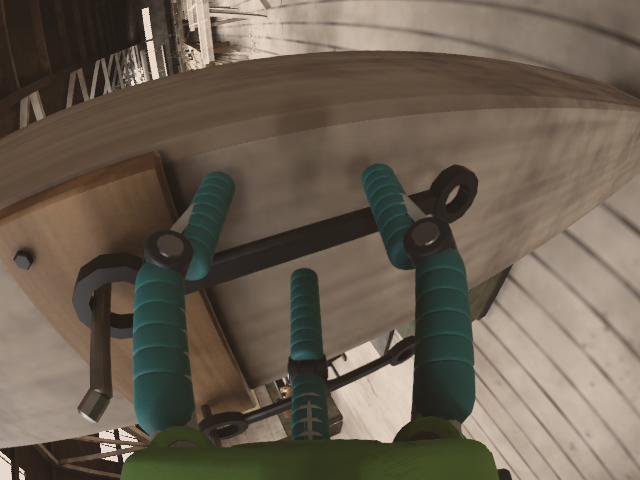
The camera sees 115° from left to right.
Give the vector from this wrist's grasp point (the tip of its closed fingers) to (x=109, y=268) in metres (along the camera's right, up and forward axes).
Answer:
(-0.065, -0.013, -0.037)

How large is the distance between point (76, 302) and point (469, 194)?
19.1cm

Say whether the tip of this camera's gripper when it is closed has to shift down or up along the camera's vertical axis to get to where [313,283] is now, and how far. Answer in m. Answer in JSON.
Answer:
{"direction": "down", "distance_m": 0.024}

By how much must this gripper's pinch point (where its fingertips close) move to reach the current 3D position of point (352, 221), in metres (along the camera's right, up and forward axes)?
(0.022, 0.004, 0.003)

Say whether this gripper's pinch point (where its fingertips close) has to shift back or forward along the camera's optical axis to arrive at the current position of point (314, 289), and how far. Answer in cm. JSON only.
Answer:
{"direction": "forward", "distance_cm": 1.9}

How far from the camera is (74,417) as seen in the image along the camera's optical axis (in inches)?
7.42

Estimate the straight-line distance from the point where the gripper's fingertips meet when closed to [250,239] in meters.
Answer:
0.049

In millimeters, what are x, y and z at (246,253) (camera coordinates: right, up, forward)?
(-28, -5, 119)

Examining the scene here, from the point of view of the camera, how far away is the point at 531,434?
1.442 metres

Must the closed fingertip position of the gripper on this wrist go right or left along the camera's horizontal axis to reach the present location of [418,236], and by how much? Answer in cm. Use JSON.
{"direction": "right", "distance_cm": 3.4}

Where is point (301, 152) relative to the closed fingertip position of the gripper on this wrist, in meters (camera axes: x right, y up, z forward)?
(-0.001, 0.039, 0.021)

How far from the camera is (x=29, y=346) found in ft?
0.440

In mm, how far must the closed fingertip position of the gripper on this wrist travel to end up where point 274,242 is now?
13

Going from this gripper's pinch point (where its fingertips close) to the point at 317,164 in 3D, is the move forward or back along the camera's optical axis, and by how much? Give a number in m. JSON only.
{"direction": "forward", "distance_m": 0.029}

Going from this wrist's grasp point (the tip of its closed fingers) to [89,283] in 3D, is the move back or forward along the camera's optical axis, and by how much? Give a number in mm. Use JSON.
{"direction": "back", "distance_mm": 38}

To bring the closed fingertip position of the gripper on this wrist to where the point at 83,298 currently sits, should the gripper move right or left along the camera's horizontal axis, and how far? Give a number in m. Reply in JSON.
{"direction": "left", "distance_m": 0.079}

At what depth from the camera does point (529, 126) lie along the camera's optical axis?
22.2 centimetres

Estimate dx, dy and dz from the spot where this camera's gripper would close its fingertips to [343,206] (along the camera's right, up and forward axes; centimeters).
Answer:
(2.2, 1.6, 5.4)
